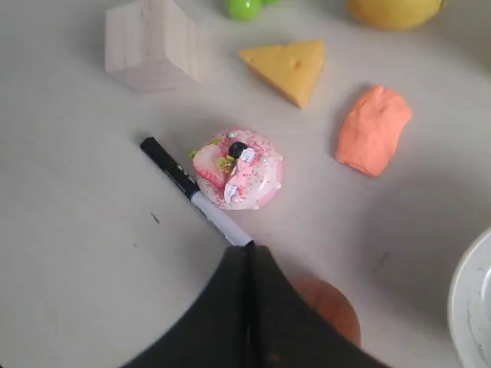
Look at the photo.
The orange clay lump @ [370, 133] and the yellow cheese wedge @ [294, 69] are 3.1 in apart.
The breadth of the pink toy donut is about 2.6 in.
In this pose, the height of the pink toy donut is 2.4 in.
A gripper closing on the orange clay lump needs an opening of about 1.7 in.
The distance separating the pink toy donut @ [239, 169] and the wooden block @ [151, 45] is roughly 5.4 in.
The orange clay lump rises 0.7 in from the table.
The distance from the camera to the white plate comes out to 9.5 in.
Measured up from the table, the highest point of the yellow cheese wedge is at 1.3 in.
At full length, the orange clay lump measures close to 2.9 in.
